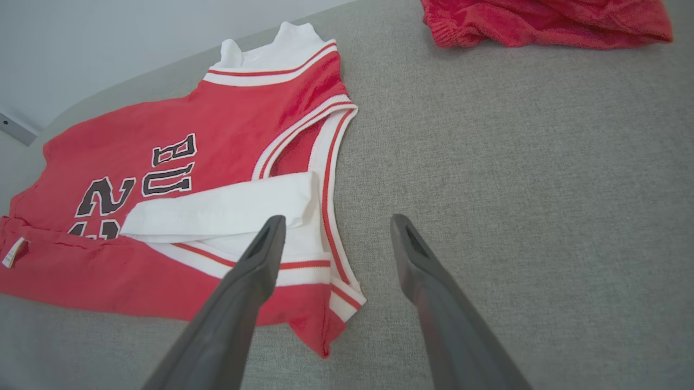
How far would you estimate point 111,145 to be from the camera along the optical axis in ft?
0.965

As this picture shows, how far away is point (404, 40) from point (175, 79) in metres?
0.302

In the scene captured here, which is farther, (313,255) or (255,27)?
(255,27)

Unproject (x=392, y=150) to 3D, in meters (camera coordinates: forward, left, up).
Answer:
(0.181, -0.032, 0.030)

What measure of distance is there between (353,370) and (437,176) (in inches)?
4.65

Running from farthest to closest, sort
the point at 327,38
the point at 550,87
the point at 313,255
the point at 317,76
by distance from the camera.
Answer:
1. the point at 327,38
2. the point at 317,76
3. the point at 550,87
4. the point at 313,255

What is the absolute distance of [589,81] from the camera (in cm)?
16.8

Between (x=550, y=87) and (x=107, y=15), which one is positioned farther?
(x=107, y=15)

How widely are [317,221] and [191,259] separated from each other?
0.305ft

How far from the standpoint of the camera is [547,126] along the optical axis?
160 millimetres

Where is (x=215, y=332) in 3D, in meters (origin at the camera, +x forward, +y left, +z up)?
(0.062, 0.030, -0.033)

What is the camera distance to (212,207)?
0.181 metres

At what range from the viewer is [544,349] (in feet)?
0.377

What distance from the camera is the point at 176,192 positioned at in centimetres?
21.3

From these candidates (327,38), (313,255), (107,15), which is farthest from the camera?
(107,15)

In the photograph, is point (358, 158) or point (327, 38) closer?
point (358, 158)

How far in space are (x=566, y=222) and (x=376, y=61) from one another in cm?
18.7

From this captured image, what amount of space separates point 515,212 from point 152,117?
1.101 ft

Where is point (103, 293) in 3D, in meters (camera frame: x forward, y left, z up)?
(0.194, 0.182, -0.075)

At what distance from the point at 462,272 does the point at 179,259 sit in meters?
0.178

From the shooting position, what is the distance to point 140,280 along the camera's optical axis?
184 mm

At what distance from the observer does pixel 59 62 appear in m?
0.615

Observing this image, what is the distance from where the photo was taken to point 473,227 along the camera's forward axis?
14.4 cm
